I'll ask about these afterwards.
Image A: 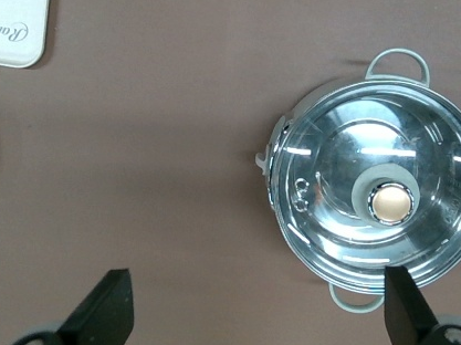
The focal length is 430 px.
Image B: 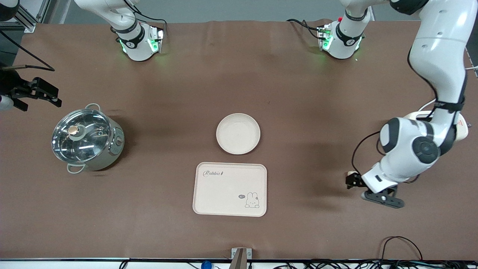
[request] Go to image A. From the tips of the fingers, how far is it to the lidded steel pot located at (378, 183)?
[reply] 282 mm.
